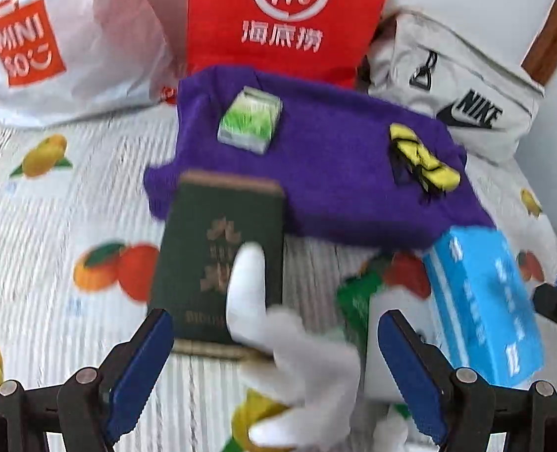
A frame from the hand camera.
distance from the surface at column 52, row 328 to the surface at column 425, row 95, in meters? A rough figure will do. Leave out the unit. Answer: 0.51
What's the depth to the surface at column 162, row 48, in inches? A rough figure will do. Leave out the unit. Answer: 12
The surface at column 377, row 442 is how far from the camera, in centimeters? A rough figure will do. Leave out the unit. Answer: 18
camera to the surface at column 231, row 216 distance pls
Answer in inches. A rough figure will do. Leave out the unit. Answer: 8
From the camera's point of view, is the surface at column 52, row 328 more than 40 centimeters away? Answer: nope
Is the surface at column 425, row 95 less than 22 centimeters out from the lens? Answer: nope
